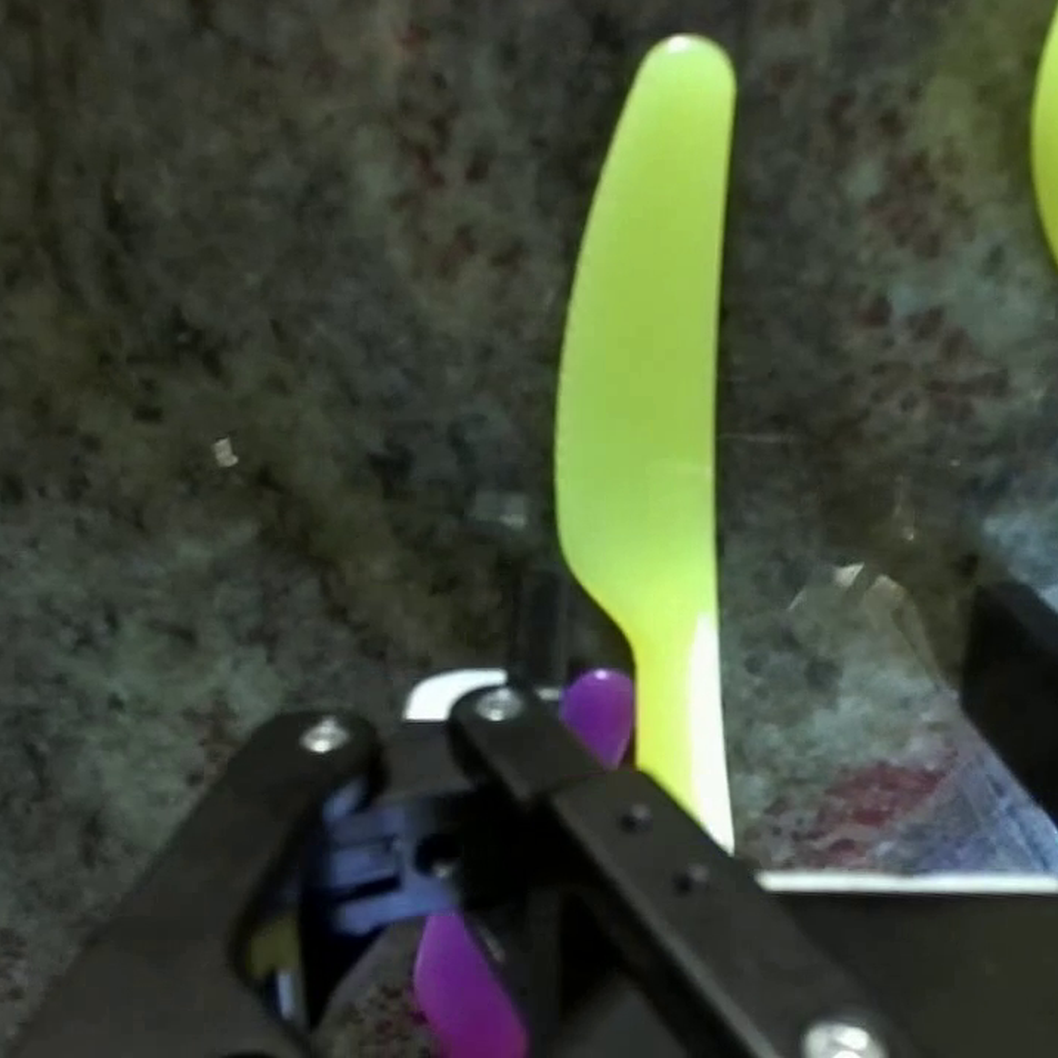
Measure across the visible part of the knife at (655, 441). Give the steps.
True size ≈ 2.3 cm
Opposite edges: (556, 441), (715, 441)
Apparent size = 715 - 556 = 159 px
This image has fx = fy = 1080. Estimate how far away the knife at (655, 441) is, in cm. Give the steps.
Distance = focal length · true size / apparent size = 1080 · 2.3 / 159 = 15.6 cm
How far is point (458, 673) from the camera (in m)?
0.17
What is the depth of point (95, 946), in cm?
8.7
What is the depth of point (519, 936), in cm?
10.8
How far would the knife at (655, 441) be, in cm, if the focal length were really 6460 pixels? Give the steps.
Distance = focal length · true size / apparent size = 6460 · 2.3 / 159 = 93.4 cm
